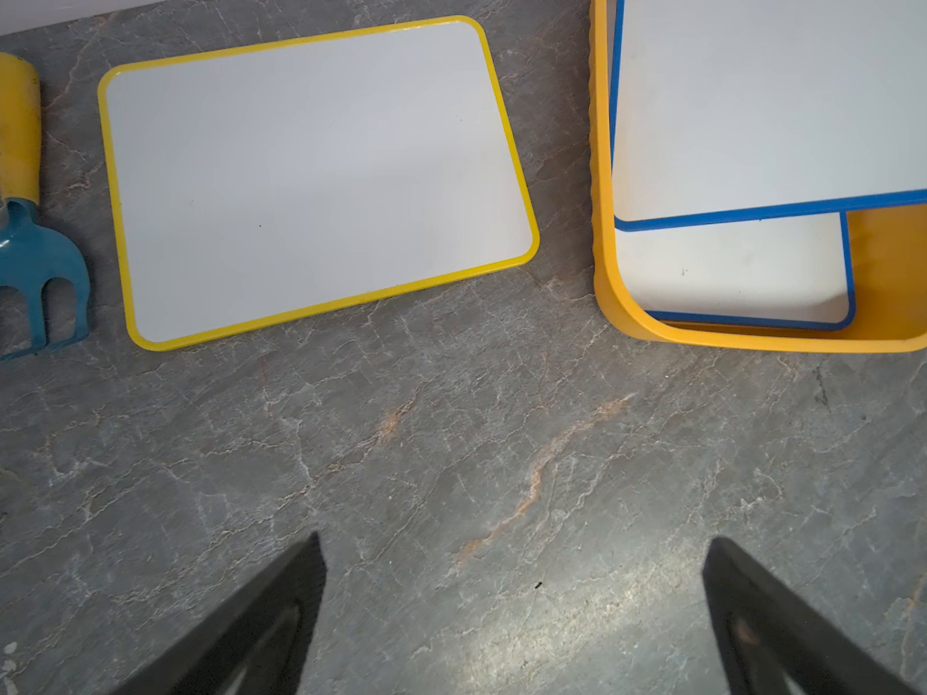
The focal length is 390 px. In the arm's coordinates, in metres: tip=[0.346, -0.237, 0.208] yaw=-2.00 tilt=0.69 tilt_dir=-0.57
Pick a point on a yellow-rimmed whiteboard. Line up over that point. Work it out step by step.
Yellow-rimmed whiteboard: pixel (314, 180)
Where the gripper would land: (473, 476)
Offset right in the picture ≈ -0.126 m
Offset up in the picture ≈ 0.205 m
Picture right, in the arm's axes = (cos(yaw), sin(yaw)) = (cos(-2.00), sin(-2.00)) = (-0.416, -0.909)
Picture up, in the arm's axes = (-sin(yaw), cos(yaw)) = (0.909, -0.416)
Move = offset right × picture right + offset up × picture up = -0.126 × (-0.416, -0.909) + 0.205 × (0.909, -0.416) = (0.239, 0.029) m
New position = tip + move = (0.346, -0.237) + (0.239, 0.029) = (0.585, -0.208) m
Length of the move = √(0.239² + 0.029²) = 0.241 m
Lined up before moving (within 0.02 m)? 0.241 ≥ 0.02, so no
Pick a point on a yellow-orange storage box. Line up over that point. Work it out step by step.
Yellow-orange storage box: pixel (786, 343)
Where the gripper would land: (473, 476)
Offset right in the picture ≈ 0.190 m
Offset up in the picture ≈ 0.079 m
Picture right, in the arm's axes = (cos(yaw), sin(yaw)) = (cos(-2.00), sin(-2.00)) = (-0.416, -0.909)
Picture up, in the arm's axes = (-sin(yaw), cos(yaw)) = (0.909, -0.416)
Move = offset right × picture right + offset up × picture up = 0.190 × (-0.416, -0.909) + 0.079 × (0.909, -0.416) = (-0.007, -0.206) m
New position = tip + move = (0.346, -0.237) + (-0.007, -0.206) = (0.339, -0.443) m
Length of the move = √((-0.007)² + (-0.206)²) = 0.206 m
Lined up before moving (within 0.02 m)? 0.206 ≥ 0.02, so no
